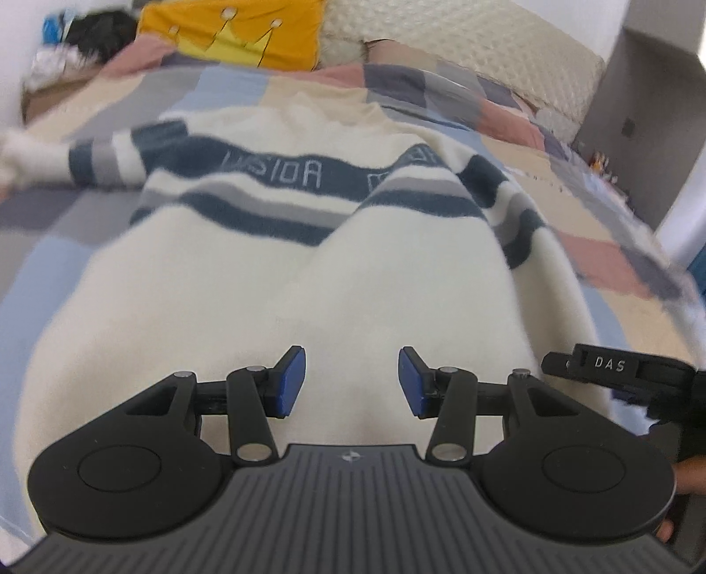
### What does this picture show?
It shows a striped, light-coloured top laid out on a bed, seen from just behind a black gripper.

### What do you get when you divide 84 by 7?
Dividing 84 by 7 gives 12.

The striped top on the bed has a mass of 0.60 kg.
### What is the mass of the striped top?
0.60 kg

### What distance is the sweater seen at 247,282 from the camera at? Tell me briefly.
The camera is 24.3 centimeters from the sweater seen at 247,282.

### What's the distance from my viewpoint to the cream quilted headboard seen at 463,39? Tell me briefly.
That's 92.2 centimeters.

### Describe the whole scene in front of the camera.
A pale long-sleeved top with dark and grey stripes is spread out on a bed with a patchwork-style cover. Behind it are a yellow cushion with a crown design and a cream quilted headboard. Black gripper parts fill the bottom of the view, and part of a hand shows at the right edge.

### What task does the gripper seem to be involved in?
Handling or folding a garment

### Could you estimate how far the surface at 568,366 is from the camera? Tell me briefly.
It's roughly 18.0 centimeters from the lens.

